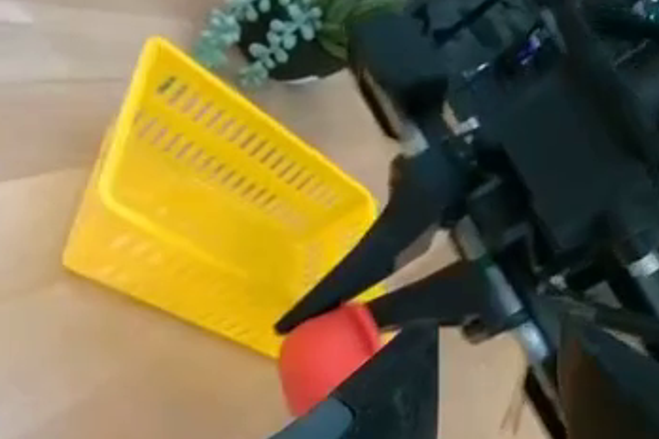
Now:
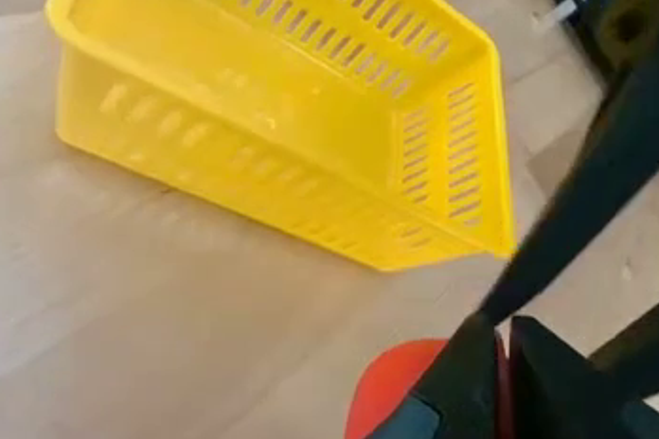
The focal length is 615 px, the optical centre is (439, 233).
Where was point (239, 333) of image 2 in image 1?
[186, 408]
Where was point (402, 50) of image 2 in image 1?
[304, 199]
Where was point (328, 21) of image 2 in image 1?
[251, 178]
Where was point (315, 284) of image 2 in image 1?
[239, 373]
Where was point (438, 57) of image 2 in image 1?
[331, 204]
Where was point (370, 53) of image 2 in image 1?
[281, 202]
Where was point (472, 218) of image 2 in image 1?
hidden
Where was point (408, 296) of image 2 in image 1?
hidden
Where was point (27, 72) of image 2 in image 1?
[38, 217]
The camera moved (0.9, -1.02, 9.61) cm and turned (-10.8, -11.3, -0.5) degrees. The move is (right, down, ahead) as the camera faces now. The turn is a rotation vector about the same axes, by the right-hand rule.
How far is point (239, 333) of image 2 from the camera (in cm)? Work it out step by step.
In image 1: (186, 408)
Lens distortion: small
Corrected for the turn = (186, 408) rotated by (10.8, 11.3, 0.5) degrees = (324, 280)
Parallax in x = 324 - 239 = 85 px
Pixels from centre = 324 - 439 = -115 px
Depth = (focal length * move right - pixels from centre * move ahead) / parallax = (615 * 0.9 - (-115) * 9.61) / 85 = (553.5 - (-1105.15)) / 85 = 1658.65 / 85 = 19.5 cm
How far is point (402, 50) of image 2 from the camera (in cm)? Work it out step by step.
In image 1: (304, 199)
Lens distortion: small
Corrected for the turn = (304, 199) rotated by (10.8, 11.3, 0.5) degrees = (427, 81)
Parallax in y = 81 - 50 = 31 px
Pixels from centre = 81 - 233 = -152 px
Depth = (focal length * move down - pixels from centre * move ahead) / parallax = (615 * (-1.02) - (-152) * 9.61) / 31 = (-627.3 - (-1460.72)) / 31 = 833.42 / 31 = 26.9 cm
